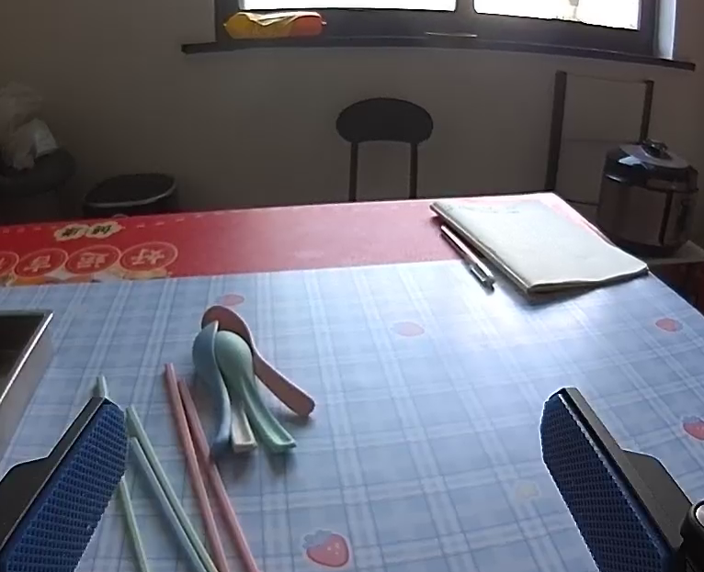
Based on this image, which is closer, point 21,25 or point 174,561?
point 174,561

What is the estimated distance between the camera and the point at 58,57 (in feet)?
4.132

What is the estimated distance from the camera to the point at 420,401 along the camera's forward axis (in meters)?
0.429

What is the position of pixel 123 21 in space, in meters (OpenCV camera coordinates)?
(-0.584, -0.675, 1.259)

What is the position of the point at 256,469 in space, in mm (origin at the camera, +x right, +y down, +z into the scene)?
(-63, 124, 364)

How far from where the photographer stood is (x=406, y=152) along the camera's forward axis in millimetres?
1497

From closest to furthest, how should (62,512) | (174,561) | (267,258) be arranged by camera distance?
1. (62,512)
2. (174,561)
3. (267,258)

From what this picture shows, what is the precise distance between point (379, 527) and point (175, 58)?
1.327 meters

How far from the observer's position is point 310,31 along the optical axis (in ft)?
4.368

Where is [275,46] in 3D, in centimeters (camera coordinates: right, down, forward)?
(-19.4, -61.3, 135.5)

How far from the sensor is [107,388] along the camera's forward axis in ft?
1.395

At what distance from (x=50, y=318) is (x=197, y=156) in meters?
1.070

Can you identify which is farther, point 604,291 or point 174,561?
point 604,291

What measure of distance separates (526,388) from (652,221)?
1.105 metres

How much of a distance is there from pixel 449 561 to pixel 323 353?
9.10 inches

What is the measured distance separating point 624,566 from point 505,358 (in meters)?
0.414

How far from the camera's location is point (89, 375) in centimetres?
44.7

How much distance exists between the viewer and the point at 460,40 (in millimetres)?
1419

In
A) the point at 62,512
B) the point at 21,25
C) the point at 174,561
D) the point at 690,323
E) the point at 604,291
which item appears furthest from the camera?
the point at 21,25

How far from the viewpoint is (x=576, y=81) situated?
1522 mm

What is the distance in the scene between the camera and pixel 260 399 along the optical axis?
414 millimetres

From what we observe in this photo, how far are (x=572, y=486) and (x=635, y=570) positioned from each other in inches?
1.02

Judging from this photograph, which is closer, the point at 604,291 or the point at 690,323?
the point at 690,323
